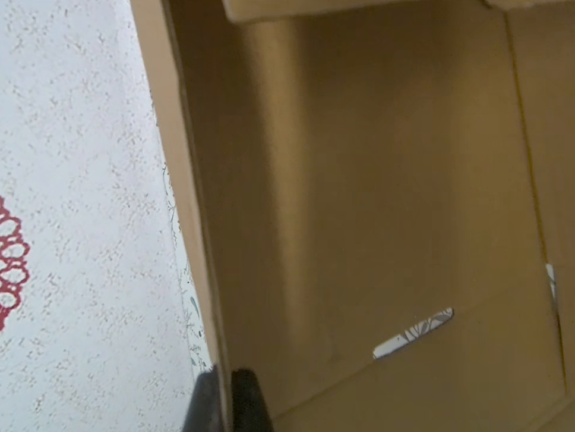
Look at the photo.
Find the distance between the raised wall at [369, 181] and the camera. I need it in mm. 163 mm
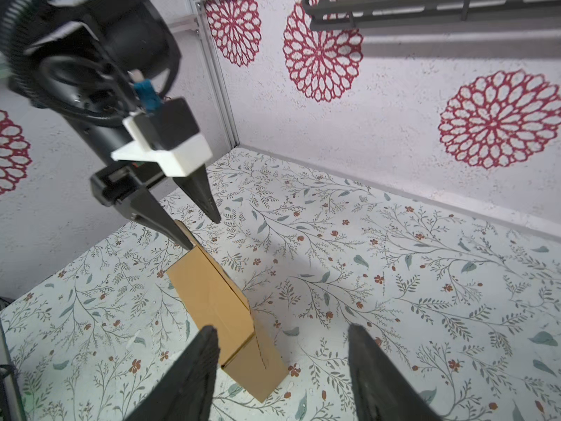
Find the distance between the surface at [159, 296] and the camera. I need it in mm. 467 mm
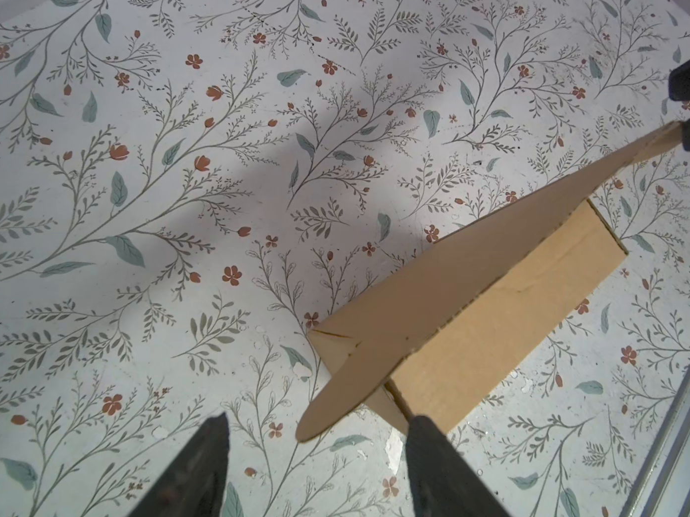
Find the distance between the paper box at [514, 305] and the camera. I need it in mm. 168 mm
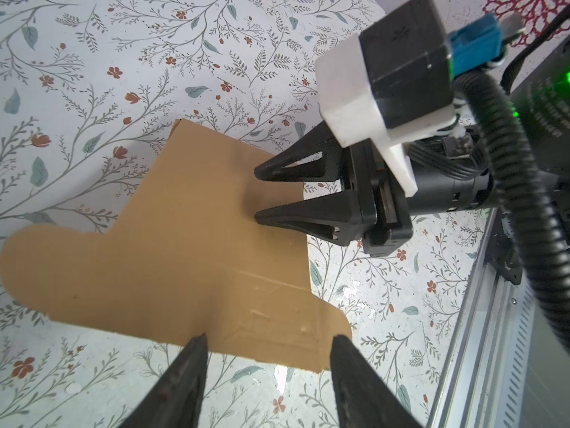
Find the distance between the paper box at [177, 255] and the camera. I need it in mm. 143 mm
